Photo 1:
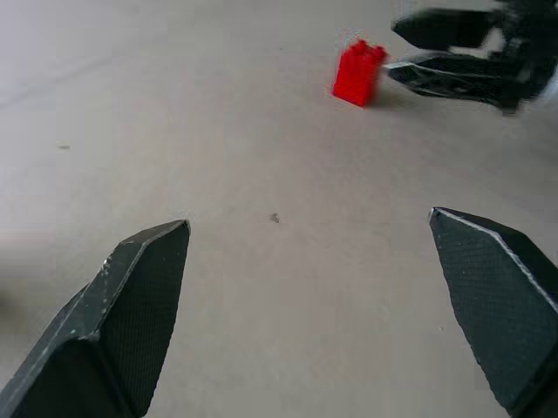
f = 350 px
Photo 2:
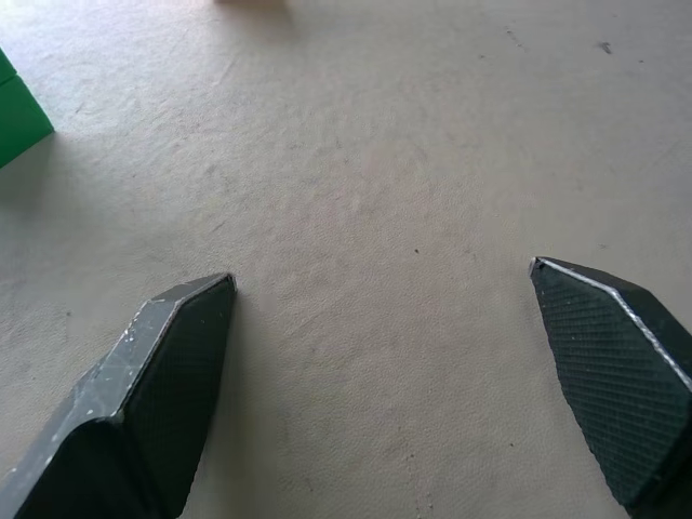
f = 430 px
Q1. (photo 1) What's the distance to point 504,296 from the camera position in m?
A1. 0.069

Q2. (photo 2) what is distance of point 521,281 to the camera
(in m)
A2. 0.108

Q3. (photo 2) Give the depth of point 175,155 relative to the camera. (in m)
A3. 0.128

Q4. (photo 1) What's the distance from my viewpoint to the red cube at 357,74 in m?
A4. 0.271

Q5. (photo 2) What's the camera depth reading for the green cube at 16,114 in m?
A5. 0.121

